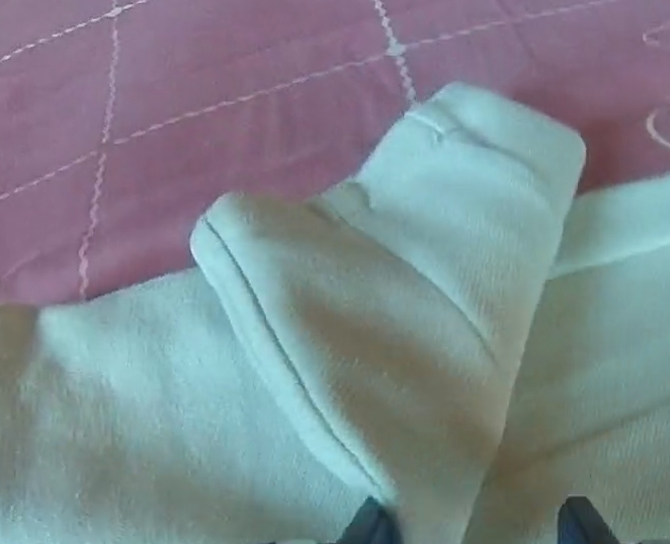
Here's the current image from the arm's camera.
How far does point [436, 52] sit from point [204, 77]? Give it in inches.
5
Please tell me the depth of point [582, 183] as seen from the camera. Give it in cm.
26
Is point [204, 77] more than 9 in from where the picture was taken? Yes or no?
yes
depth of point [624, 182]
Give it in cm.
26
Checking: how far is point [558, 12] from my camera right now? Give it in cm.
35
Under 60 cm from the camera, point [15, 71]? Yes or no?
yes
